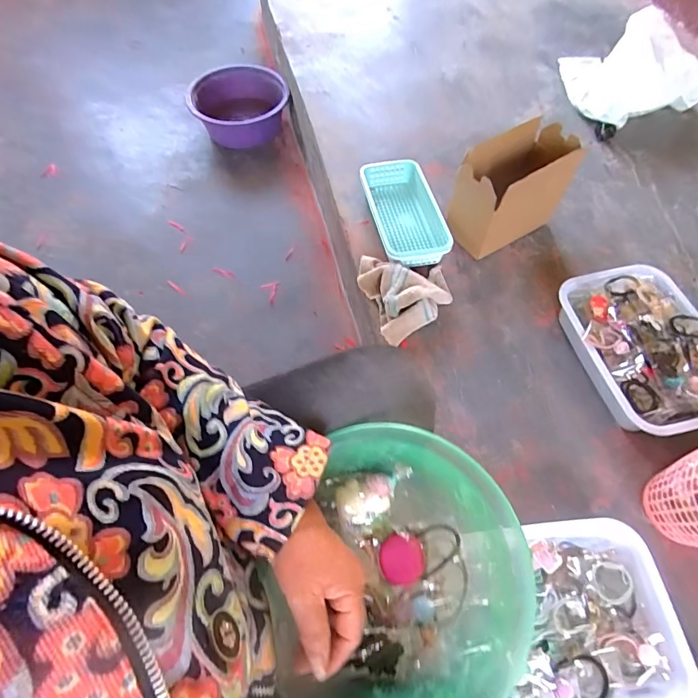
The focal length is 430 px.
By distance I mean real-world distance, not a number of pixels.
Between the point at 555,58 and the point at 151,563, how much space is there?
4.861ft

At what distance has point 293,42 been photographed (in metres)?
1.222

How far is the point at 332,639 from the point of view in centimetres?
32.7

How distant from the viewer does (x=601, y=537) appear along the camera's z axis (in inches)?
22.52

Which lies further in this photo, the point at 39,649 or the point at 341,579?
the point at 341,579

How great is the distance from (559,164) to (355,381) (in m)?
0.579

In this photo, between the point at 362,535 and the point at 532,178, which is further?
the point at 532,178

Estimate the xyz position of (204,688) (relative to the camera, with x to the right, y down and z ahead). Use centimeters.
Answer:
(-6.3, 14.9, 18.9)

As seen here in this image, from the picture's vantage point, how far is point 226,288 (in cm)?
104.8

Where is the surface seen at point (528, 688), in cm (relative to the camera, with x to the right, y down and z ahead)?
(20.2, 38.2, 48.6)

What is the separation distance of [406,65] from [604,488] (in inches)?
43.10

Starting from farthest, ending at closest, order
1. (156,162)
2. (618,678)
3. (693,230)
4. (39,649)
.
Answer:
(156,162)
(693,230)
(618,678)
(39,649)

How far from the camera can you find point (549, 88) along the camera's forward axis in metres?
1.126

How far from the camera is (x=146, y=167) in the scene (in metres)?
1.296

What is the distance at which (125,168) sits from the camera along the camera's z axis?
51.83 inches

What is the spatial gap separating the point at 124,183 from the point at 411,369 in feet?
4.059

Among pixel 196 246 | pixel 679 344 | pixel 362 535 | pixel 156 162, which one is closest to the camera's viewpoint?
pixel 362 535

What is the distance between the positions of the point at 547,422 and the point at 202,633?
0.628 metres

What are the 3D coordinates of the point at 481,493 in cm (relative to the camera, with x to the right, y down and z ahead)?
(11.6, 12.7, 37.9)

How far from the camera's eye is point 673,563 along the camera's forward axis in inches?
24.15

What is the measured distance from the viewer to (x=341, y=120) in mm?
1092

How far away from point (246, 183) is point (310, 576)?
3.988ft

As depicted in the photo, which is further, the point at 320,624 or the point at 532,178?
the point at 532,178
